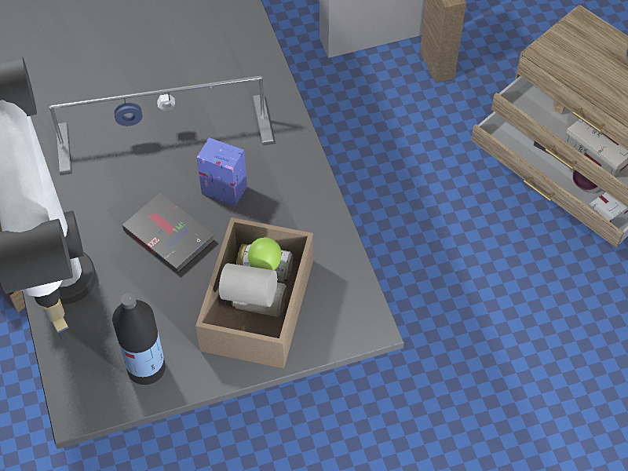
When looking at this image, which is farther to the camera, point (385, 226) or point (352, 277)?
point (385, 226)

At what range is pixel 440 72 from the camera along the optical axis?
422.9cm

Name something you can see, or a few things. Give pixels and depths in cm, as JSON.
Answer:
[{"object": "bottle", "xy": [139, 340], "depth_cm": 242.9}, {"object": "mug", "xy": [248, 284], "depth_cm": 255.9}]

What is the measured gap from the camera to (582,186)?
12.404 ft

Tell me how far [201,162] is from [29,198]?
823 millimetres

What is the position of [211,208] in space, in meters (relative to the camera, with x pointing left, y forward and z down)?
(0.256, 2.871, -0.068)

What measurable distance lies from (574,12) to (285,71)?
124.4 centimetres

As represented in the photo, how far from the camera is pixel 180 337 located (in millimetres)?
2670

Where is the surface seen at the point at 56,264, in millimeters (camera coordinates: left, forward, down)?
(440, 1961, 50)

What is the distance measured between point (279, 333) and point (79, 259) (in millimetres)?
514

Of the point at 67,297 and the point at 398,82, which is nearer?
the point at 67,297

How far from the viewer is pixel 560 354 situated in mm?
3652

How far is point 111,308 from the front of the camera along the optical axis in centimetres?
271.3

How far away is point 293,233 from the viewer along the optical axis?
8.816 ft

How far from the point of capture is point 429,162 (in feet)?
13.36

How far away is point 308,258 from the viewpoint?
8.790 ft

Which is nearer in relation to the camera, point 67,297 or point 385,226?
point 67,297

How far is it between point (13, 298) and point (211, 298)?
4.171 ft
